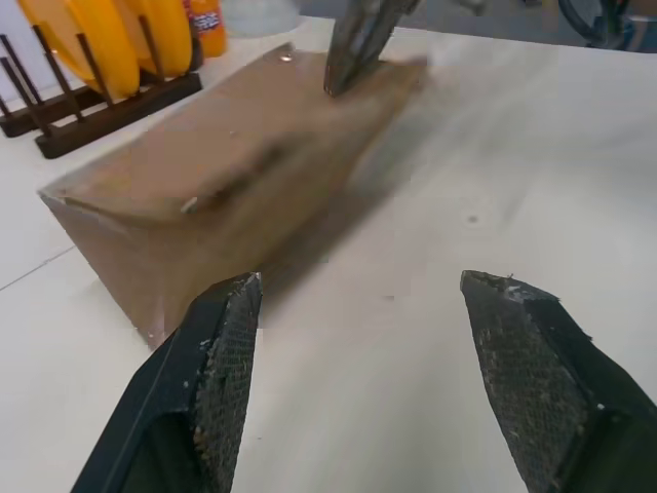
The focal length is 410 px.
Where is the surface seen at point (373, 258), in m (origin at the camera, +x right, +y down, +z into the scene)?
(0.029, 0.006, 0.265)

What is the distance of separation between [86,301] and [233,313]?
0.22 m

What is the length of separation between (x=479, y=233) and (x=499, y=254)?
22mm

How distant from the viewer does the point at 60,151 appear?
40.3 centimetres

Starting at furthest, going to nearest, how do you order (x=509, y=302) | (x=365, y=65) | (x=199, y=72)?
(x=199, y=72)
(x=365, y=65)
(x=509, y=302)

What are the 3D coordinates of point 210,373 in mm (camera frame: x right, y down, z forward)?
(-19, 20, 65)

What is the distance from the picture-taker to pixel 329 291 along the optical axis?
0.808 ft

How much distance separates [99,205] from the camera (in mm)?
174

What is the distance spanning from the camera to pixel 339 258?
26.6 centimetres

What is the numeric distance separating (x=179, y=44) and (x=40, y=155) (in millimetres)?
196

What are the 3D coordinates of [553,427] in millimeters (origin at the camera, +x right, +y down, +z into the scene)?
(37, 29, 65)

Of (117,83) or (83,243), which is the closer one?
(83,243)

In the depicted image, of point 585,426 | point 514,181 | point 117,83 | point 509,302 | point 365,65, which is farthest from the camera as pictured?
point 117,83

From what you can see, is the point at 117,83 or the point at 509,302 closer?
the point at 509,302

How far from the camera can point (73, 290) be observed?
26.3 cm

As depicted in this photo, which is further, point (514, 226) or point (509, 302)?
point (514, 226)

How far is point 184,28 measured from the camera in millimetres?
457

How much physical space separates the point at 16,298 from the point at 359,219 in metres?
0.23

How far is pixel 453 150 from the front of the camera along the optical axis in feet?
1.17

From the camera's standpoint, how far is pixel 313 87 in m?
0.23

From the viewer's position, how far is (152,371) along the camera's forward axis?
0.07 meters

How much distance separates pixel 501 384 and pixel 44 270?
1.001 ft

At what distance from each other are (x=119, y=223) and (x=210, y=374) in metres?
0.13
